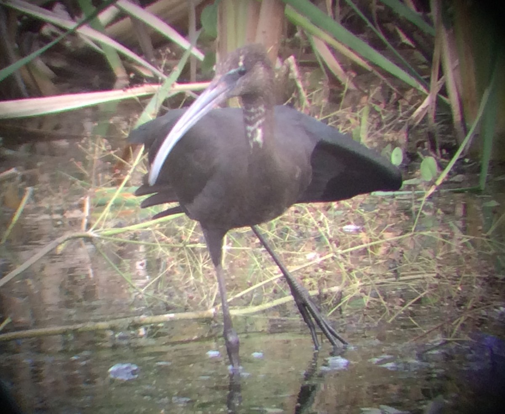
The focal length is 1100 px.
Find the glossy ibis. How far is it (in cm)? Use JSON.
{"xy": [251, 166], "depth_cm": 96.3}
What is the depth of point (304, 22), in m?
0.945
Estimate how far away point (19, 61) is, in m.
0.971
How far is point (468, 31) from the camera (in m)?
0.943
